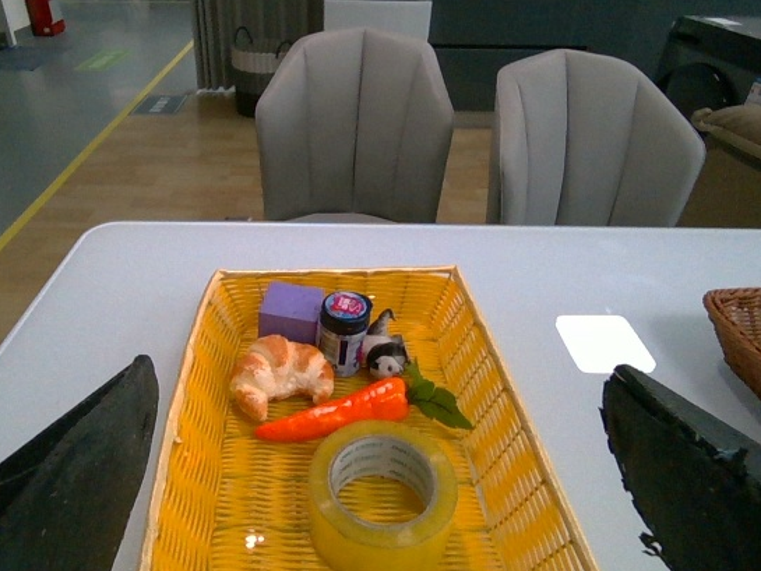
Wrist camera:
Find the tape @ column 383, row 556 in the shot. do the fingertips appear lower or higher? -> Higher.
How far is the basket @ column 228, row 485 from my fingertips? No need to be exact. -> About 39 cm.
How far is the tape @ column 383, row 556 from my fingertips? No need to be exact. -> About 31 cm.
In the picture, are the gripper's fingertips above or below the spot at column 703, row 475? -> Above.
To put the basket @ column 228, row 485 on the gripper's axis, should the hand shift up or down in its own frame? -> Down.
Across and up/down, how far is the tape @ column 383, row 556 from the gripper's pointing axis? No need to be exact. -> 3 cm right / 28 cm down.
